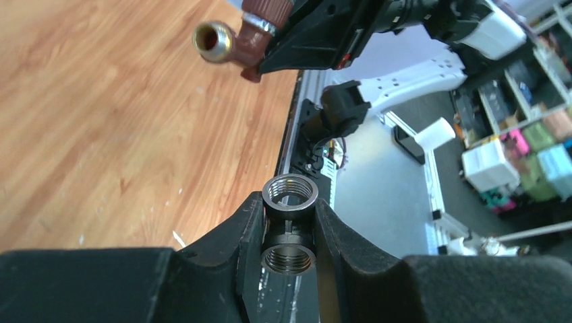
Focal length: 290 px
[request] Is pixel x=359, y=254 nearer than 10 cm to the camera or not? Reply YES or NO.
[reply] YES
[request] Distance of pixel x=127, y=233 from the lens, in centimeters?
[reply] That's 34.1 cm.
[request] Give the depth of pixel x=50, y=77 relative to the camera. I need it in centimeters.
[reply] Looks like 36.0 cm.
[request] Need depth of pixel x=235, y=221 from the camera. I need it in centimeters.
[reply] That's 10.2 cm.
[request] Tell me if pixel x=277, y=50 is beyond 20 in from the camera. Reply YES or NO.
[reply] NO
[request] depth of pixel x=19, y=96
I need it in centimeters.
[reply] Around 33.2 cm.
